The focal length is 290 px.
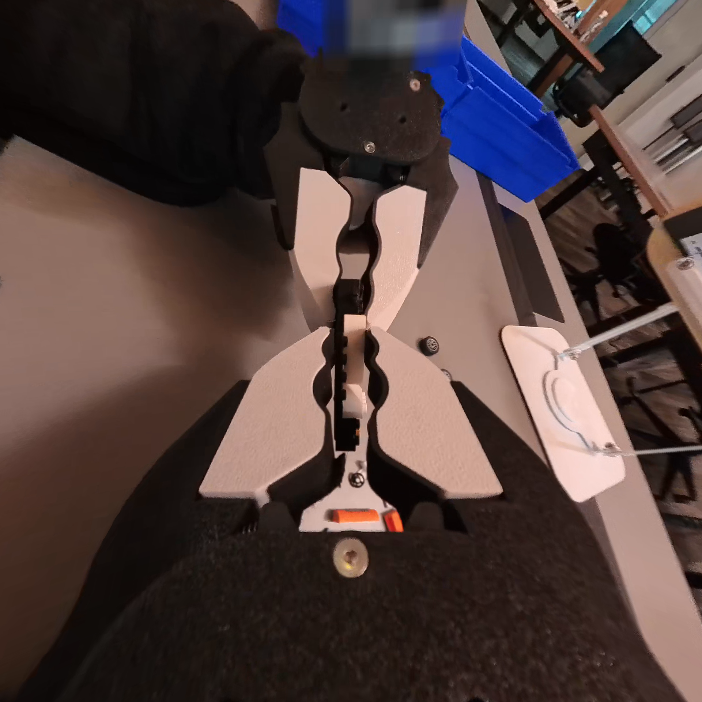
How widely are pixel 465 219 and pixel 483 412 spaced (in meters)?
0.496

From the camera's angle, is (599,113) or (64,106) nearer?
(64,106)

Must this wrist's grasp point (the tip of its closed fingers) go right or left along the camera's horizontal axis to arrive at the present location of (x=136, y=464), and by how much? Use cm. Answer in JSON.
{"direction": "left", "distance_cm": 12.7}

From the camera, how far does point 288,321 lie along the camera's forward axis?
25.9cm

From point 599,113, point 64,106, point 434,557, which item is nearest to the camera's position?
point 434,557

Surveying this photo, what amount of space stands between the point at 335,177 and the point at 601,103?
4388 mm

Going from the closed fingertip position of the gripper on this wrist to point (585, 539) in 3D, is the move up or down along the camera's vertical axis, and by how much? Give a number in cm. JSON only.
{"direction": "down", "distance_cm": 4.4}

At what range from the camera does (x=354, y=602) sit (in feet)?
0.146

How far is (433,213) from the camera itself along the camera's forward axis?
0.155 m

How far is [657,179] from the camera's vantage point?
1646mm

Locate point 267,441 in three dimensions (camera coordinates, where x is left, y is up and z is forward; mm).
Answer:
(21, -23, 75)

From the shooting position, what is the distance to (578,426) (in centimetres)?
38.8

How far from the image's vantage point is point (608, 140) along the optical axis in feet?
5.451

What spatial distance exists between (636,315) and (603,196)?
3887mm

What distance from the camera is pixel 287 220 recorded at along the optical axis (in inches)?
5.67

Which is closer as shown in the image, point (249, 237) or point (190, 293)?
point (190, 293)

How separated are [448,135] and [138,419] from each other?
641mm

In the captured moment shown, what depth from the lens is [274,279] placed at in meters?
0.271

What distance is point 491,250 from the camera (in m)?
0.490

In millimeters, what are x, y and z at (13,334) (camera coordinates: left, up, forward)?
(197, 10, 172)

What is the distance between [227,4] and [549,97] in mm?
5257

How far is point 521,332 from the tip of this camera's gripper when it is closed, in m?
0.370

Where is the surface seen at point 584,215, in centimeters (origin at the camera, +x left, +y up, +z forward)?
(-276.5, 160.4, 348.8)

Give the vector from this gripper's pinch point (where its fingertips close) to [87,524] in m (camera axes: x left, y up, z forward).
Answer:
(0.139, -0.100, 0.011)

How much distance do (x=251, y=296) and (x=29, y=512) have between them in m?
0.182

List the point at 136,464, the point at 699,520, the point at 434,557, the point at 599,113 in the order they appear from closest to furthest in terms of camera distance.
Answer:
the point at 434,557, the point at 136,464, the point at 699,520, the point at 599,113

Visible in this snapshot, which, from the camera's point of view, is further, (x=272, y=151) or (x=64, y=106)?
(x=64, y=106)
